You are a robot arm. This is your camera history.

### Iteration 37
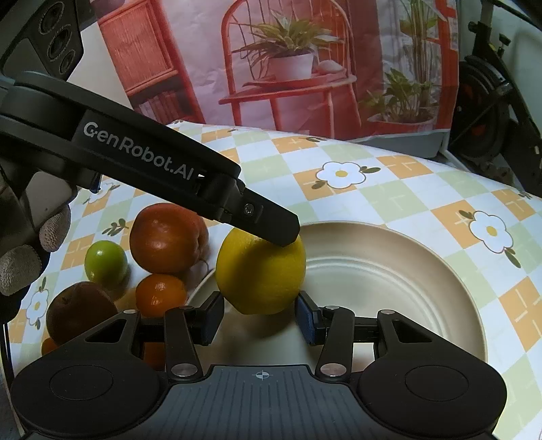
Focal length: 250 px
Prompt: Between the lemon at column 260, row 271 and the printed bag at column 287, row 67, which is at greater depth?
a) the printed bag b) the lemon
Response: a

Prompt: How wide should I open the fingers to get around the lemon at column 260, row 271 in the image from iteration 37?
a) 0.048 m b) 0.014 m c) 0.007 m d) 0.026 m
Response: a


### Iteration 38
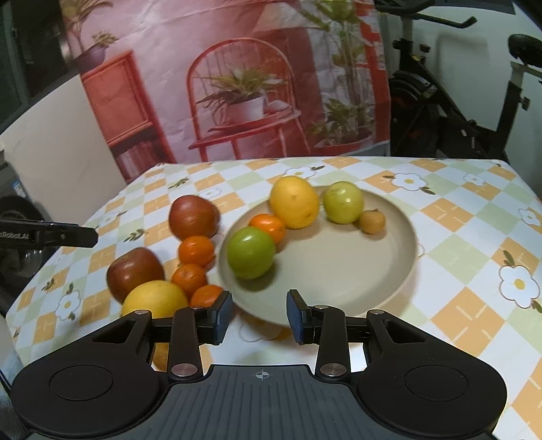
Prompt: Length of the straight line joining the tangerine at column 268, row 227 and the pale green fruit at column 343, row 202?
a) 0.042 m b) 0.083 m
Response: b

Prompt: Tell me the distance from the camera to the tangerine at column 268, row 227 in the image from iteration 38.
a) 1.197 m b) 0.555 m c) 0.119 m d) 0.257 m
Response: d

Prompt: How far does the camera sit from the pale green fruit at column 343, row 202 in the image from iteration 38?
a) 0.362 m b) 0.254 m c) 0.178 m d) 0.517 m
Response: b

